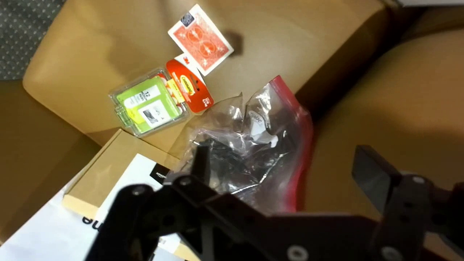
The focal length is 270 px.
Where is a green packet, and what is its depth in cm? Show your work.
Position in the image: (149, 109)
Edges: (119, 119), (172, 92)
Size in pixels = √((172 - 119)² + (119 - 92)²) = 59 px
Physical size ≈ 11.4 cm
Distance from the camera = focal length × physical size / size in pixels = 270 × 11.4 / 59 = 52.2 cm
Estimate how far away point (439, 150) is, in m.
0.25
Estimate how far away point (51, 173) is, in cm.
45.2
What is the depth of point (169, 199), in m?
0.11
